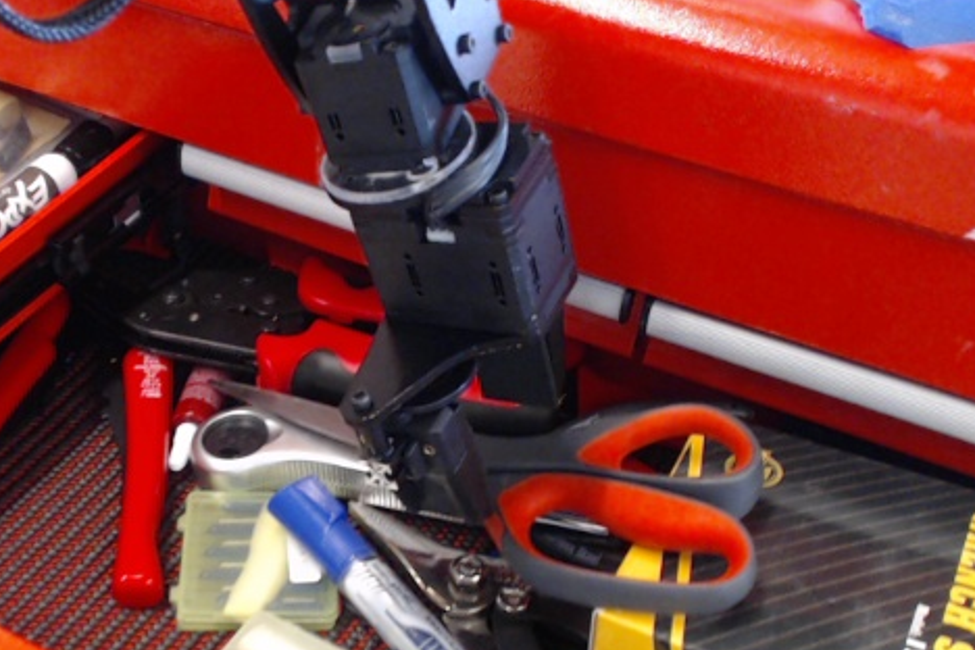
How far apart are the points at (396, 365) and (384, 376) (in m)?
0.005
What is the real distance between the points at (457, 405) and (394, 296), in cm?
3.7
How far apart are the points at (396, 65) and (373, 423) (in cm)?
8.8
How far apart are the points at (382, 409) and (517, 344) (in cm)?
3.8
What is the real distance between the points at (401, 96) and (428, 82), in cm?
0.7
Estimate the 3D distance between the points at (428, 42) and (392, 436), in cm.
9.4
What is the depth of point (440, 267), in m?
0.313
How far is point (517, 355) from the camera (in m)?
0.322
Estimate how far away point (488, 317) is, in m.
0.318
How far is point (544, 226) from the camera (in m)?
0.303
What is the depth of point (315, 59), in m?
0.307
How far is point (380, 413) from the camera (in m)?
0.325
